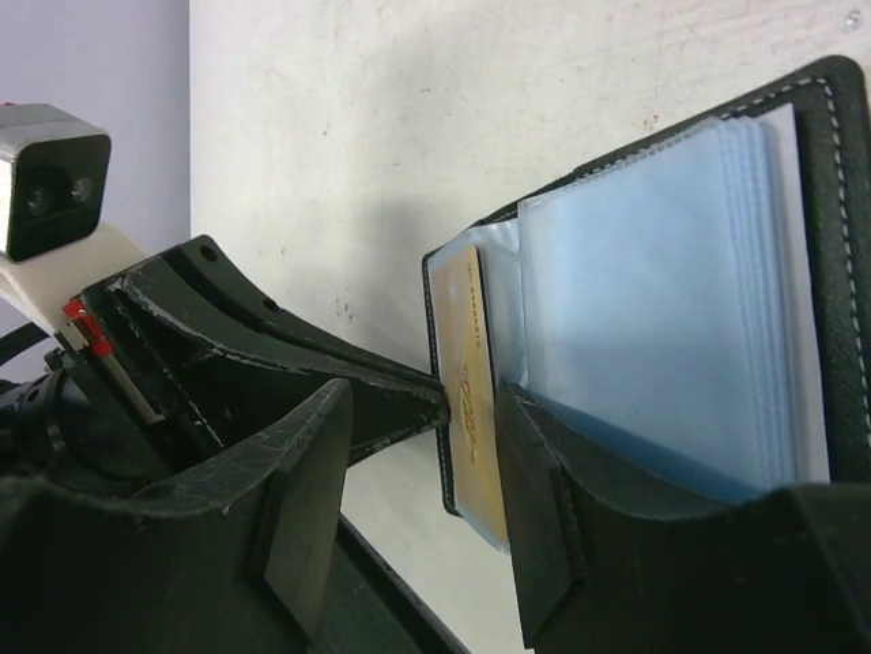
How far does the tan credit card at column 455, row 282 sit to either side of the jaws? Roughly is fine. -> Right by 1 cm
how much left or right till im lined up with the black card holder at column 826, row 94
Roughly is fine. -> Right by 8 cm
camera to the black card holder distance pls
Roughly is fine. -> 10 cm
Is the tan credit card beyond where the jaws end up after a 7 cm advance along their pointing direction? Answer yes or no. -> No
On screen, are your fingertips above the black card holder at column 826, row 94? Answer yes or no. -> No
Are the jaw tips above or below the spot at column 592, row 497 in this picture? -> Above
